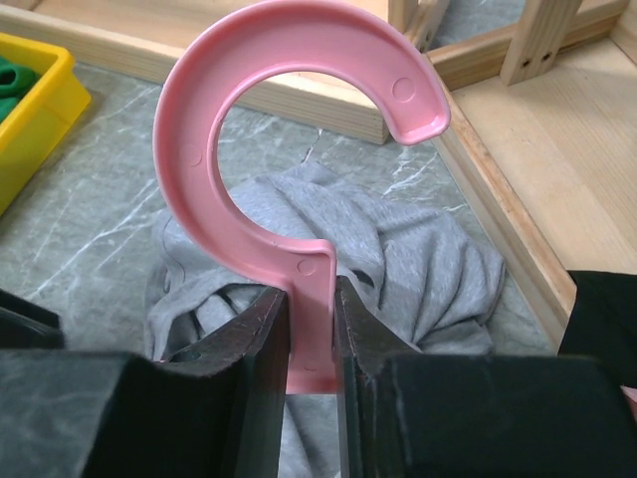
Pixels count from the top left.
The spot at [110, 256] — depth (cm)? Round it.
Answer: 38 cm
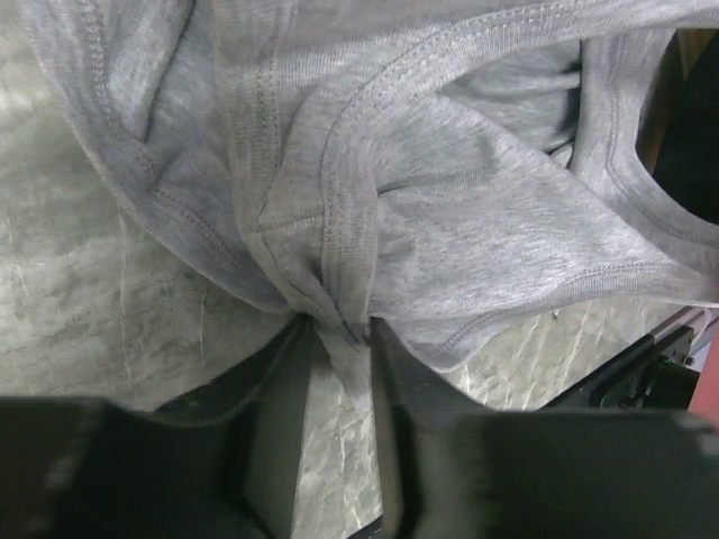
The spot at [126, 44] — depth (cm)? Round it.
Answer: 10 cm
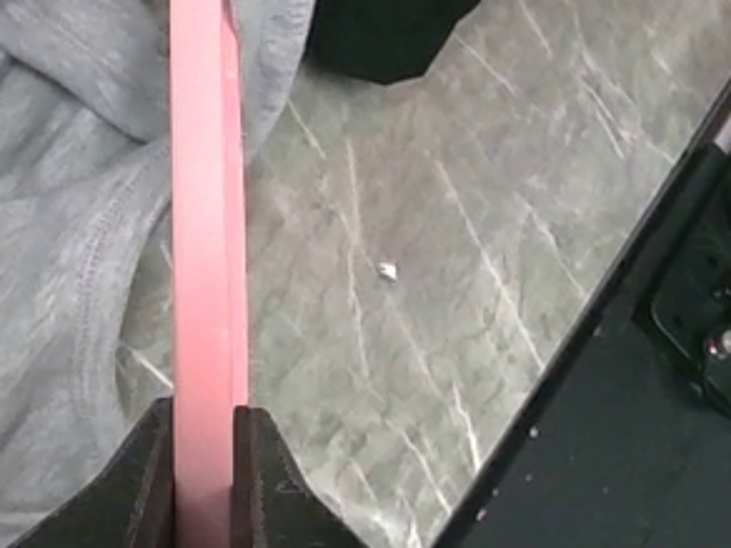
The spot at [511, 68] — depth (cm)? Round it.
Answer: 44 cm
